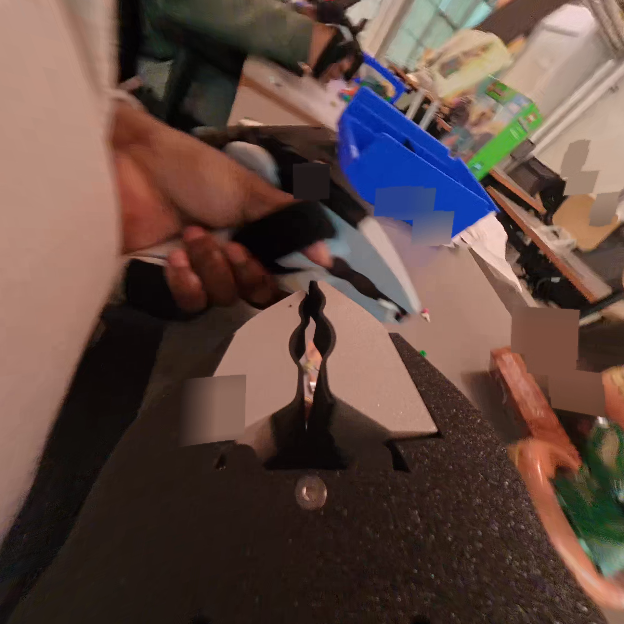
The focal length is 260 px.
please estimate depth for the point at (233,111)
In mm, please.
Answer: 410 mm.
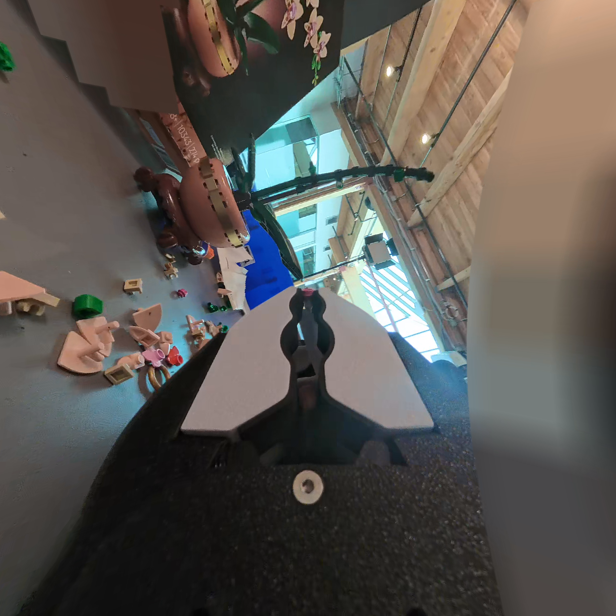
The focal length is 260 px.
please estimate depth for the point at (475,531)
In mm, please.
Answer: 44 mm.
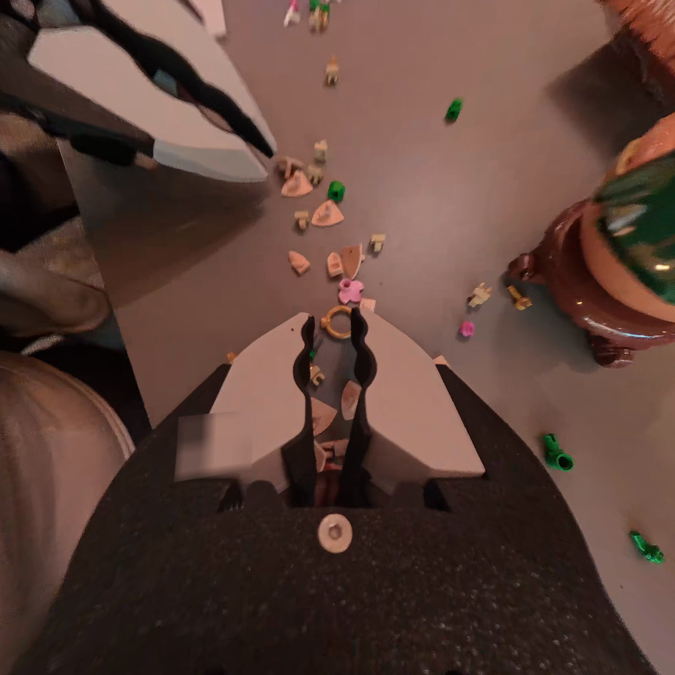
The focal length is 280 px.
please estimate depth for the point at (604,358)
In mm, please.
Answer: 138 mm.
